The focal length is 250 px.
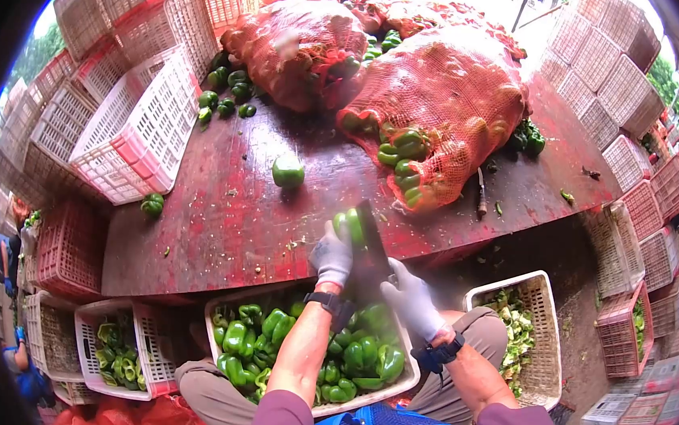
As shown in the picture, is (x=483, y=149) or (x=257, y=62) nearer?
(x=483, y=149)

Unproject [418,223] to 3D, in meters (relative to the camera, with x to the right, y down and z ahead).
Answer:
(0.198, 0.026, 0.597)

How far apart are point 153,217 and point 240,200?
12.50 inches

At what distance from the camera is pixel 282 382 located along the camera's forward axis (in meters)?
0.289

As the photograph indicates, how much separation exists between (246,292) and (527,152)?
1.088 m

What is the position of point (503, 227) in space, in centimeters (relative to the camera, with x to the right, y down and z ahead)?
(46.6, 3.7, 59.3)

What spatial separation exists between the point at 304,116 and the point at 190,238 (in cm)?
50.3

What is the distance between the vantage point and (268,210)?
630 mm

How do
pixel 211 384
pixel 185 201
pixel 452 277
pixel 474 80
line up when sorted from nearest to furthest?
pixel 211 384 < pixel 474 80 < pixel 185 201 < pixel 452 277

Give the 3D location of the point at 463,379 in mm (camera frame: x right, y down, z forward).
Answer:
(196, 268, 294)

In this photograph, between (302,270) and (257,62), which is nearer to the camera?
(302,270)

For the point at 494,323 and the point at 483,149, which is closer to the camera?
the point at 494,323

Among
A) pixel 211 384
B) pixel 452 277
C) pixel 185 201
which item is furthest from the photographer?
pixel 452 277

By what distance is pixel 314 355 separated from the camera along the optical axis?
35.0 centimetres

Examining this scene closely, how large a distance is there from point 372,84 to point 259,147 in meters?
0.386

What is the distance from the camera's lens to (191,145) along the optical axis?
0.739 metres

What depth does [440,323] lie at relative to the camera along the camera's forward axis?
345 millimetres

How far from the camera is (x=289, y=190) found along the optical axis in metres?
0.609

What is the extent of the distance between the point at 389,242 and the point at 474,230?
0.241 m

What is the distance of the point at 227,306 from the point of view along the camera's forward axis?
1.900 ft

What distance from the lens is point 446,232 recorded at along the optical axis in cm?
58.5

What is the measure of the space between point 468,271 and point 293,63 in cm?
98.5

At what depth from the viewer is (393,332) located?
1.897 ft
